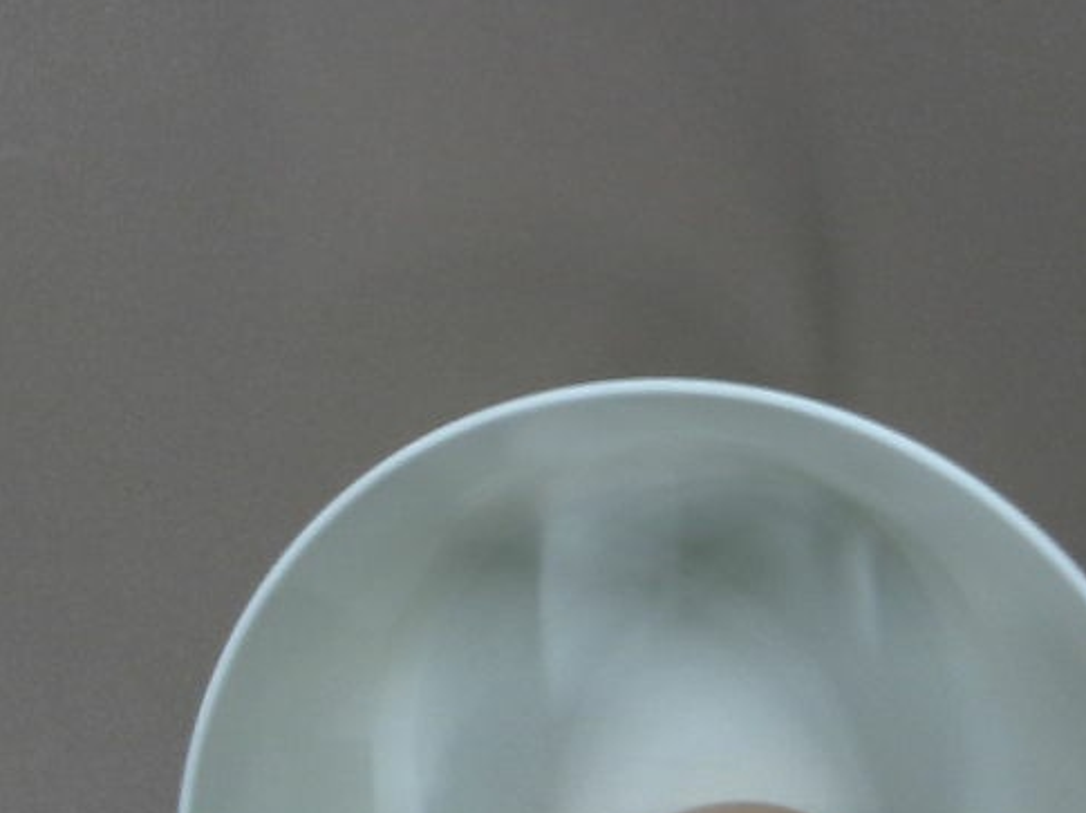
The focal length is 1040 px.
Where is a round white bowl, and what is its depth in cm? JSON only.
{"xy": [612, 608], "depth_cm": 16.3}
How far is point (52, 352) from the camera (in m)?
0.18
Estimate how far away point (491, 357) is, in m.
0.17
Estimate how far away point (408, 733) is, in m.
0.16
